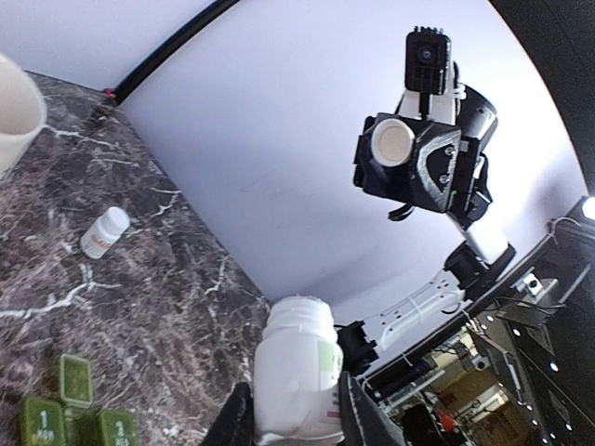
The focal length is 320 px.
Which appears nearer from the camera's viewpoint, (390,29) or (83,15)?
(83,15)

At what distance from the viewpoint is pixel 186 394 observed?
0.302m

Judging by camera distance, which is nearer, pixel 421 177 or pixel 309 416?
pixel 309 416

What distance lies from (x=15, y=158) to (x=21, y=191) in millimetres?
172

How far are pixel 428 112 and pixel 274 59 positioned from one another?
0.551 m

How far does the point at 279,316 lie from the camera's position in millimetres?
103

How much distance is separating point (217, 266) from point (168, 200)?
15.8cm

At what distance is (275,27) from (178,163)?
405mm

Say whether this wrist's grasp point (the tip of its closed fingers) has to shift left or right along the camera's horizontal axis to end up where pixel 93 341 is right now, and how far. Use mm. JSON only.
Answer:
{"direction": "left", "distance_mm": 184}

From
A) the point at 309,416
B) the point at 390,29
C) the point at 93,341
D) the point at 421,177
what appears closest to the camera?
the point at 309,416

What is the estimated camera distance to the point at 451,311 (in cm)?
53.3

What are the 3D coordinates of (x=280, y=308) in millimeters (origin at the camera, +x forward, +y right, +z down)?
(106, -3, 28)

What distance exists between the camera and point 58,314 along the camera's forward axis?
8.87 inches

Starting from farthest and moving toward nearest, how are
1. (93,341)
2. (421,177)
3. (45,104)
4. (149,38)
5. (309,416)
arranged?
(149,38), (45,104), (93,341), (421,177), (309,416)

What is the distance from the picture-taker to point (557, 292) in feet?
2.061

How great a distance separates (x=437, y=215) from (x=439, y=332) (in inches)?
12.68

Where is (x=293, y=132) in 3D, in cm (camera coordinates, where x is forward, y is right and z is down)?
(70.8, 0.9, -21.0)

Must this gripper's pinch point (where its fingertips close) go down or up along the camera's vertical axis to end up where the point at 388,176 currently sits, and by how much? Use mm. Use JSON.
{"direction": "up", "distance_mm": 91}

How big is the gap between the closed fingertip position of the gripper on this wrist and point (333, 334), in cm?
2.3

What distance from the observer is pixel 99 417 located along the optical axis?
0.173 m

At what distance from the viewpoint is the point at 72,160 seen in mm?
376

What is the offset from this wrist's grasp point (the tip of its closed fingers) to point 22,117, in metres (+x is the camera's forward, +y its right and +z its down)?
(0.062, -0.183, -0.126)

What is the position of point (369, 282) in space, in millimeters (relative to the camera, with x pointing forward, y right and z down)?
(765, 198, 144)

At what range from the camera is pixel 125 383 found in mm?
245

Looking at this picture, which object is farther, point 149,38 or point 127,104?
point 127,104

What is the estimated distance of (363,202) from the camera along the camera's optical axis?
72.8 cm

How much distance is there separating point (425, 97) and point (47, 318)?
367 millimetres
